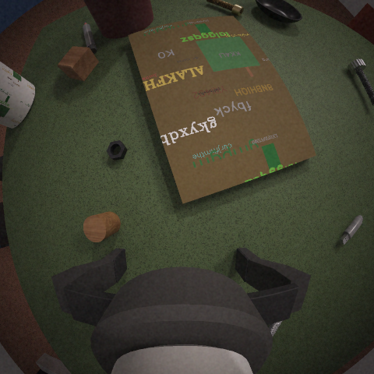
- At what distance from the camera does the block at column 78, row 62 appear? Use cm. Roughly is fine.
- approx. 13 centimeters
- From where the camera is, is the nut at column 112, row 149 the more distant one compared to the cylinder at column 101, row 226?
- yes
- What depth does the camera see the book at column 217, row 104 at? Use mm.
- approx. 141 millimeters
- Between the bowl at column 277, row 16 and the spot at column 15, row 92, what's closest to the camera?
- the spot at column 15, row 92
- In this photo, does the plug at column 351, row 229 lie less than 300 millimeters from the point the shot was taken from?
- yes
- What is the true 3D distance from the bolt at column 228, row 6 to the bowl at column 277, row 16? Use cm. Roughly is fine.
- approx. 8 centimeters
